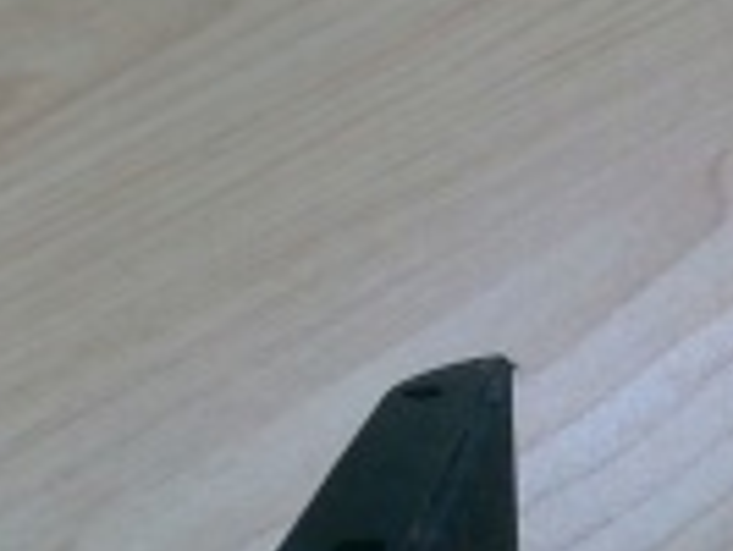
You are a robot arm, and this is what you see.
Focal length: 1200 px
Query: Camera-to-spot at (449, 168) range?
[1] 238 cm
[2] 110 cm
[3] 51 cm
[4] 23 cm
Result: 4
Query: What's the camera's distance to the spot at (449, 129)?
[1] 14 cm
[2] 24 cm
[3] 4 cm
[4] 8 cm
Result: 2
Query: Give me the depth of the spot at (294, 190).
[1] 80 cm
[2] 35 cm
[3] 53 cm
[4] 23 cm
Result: 4
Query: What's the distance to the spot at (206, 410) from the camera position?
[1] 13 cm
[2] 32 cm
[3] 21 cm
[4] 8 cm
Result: 3
